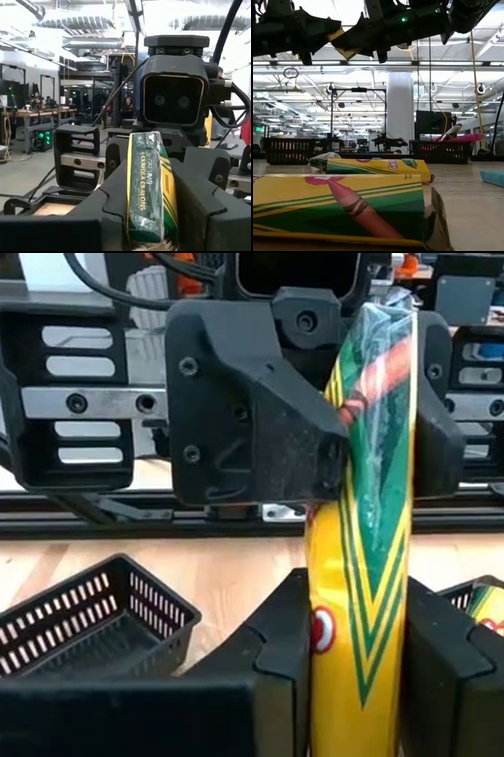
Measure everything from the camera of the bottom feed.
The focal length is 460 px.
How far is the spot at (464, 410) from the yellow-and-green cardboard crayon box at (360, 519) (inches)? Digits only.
4.2
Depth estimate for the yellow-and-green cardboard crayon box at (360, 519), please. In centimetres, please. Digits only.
7.6
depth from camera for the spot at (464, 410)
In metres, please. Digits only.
0.157
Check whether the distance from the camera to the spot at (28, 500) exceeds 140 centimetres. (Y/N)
N.
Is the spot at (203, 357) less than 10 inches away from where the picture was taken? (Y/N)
Y.
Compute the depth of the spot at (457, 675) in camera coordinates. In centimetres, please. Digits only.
5.8
